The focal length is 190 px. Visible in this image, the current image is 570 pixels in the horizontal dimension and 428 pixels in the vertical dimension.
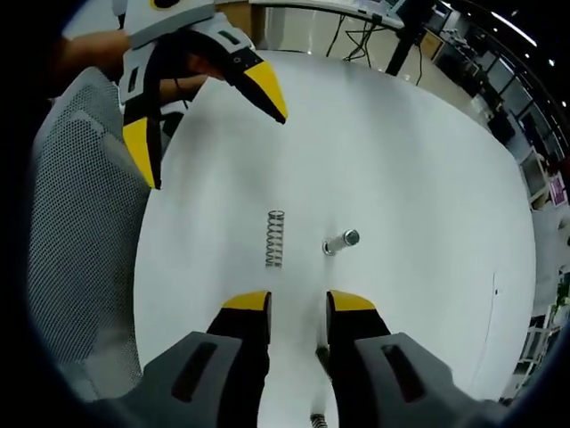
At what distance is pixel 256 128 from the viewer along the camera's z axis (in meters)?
0.22

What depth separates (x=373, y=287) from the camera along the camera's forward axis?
0.552 feet

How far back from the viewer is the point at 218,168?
0.20 meters

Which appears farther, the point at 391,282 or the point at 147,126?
the point at 391,282

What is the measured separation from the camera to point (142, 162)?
8.5 centimetres

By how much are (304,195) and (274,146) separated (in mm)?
69

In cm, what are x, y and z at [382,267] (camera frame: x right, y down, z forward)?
(9.5, 5.9, 17.6)

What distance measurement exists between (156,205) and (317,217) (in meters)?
0.18

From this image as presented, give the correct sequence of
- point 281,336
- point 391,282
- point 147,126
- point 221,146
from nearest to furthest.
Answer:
point 147,126 < point 281,336 < point 391,282 < point 221,146

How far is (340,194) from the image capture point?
198mm

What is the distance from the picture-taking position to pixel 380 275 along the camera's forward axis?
17.3 centimetres

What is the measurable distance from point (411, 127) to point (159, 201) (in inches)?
15.13

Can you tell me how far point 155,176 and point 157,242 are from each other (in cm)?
10.5

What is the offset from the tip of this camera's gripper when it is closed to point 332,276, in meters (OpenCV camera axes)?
(0.035, 0.000, 0.044)

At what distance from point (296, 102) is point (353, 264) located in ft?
0.74

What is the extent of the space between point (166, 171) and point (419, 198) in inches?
12.65

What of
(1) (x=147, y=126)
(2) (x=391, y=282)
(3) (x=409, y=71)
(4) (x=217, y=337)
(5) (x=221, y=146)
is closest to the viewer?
(4) (x=217, y=337)

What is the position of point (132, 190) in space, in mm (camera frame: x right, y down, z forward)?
(-220, -29, 191)

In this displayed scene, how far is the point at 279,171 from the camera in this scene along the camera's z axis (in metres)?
0.20

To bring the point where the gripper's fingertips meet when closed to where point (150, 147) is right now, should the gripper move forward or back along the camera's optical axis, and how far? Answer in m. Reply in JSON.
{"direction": "back", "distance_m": 0.035}

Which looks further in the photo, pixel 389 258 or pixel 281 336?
pixel 389 258

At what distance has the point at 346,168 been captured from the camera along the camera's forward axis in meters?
0.21

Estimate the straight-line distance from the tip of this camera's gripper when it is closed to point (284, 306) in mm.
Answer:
41

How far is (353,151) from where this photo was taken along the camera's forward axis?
219 mm

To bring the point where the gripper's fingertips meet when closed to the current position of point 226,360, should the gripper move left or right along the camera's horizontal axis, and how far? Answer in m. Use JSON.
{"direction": "left", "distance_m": 0.026}

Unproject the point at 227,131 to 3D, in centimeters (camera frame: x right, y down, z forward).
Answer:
(-8.1, -10.0, 21.3)

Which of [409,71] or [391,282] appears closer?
[391,282]
